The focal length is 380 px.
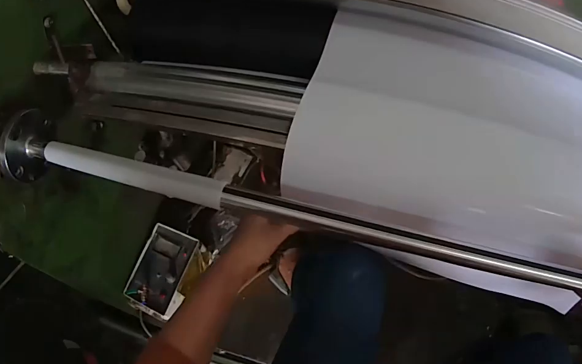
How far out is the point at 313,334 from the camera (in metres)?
0.471

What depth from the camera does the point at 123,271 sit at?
0.893 meters

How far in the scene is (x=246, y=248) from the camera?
0.445 m

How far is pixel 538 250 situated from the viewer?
0.385 metres

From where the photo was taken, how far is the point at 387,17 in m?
0.491

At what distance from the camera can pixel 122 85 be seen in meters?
0.511

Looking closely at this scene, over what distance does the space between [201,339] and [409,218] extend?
0.901 ft

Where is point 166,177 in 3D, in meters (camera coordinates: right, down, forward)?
(-0.141, -0.007, 0.409)

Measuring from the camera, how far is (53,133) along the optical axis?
52.7cm

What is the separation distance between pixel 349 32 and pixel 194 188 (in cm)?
30.0

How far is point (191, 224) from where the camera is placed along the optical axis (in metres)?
1.094

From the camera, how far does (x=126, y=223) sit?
0.872 meters

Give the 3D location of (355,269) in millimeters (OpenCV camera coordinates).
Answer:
(88, 121, 505)

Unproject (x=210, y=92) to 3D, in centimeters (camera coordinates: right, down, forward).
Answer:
(-10.8, -11.7, 47.9)
